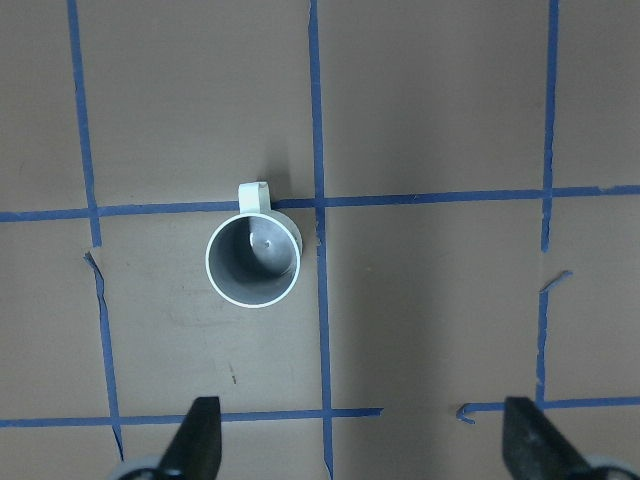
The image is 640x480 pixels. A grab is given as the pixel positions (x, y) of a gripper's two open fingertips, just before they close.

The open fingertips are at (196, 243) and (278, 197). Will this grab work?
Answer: Yes

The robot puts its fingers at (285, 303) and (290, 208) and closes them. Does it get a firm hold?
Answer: Yes

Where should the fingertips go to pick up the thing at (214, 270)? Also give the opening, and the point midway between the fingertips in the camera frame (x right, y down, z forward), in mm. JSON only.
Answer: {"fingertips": [[209, 227], [261, 309]], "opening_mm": 90, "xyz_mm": [-81, 25, 429]}

